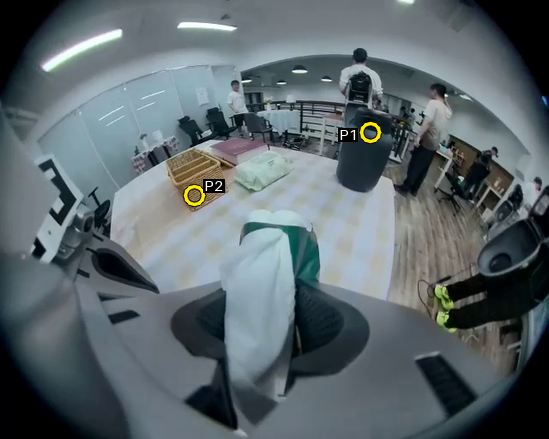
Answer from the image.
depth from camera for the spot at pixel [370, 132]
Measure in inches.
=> 9.0in
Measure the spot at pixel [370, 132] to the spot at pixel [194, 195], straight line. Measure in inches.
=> 17.8in
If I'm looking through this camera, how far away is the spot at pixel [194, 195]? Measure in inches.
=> 11.6in
